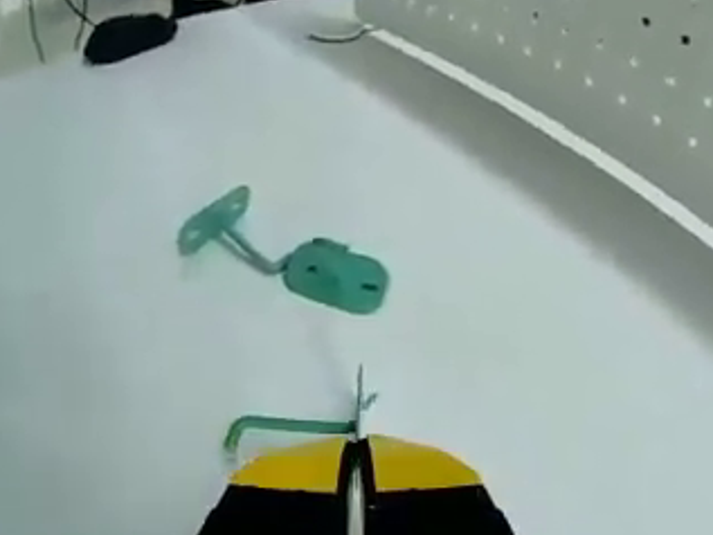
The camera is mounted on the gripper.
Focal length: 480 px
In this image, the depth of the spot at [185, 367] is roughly 17 cm.
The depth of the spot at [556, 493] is 14 cm.
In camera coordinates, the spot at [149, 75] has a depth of 36 cm.
